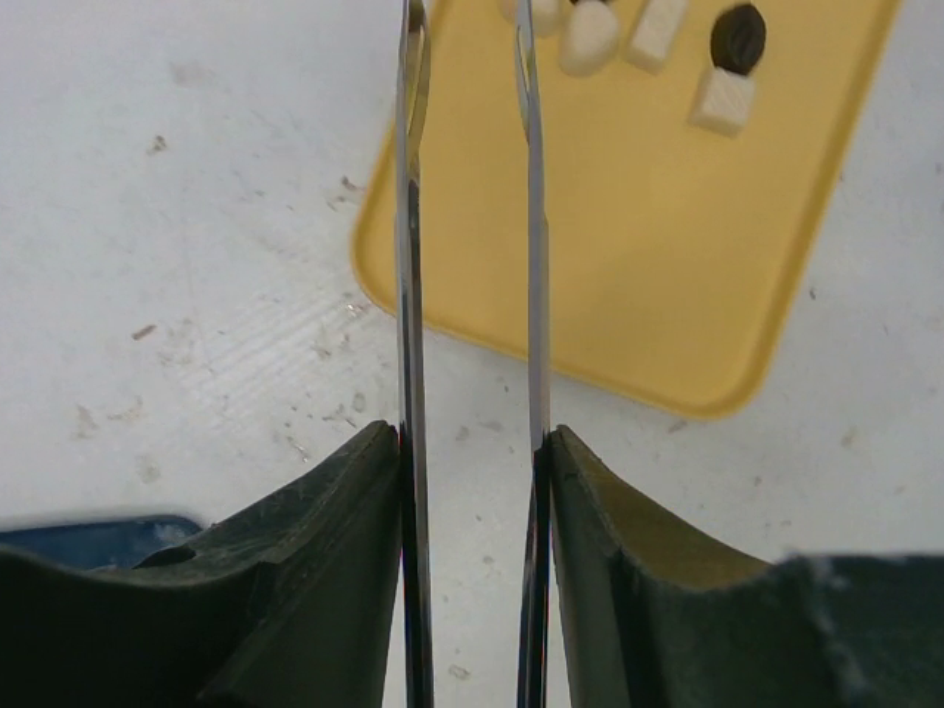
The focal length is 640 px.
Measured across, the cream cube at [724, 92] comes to 0.028 m.
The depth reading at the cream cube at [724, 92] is 0.314 m.
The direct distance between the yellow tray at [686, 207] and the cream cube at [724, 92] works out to 0.058 m.
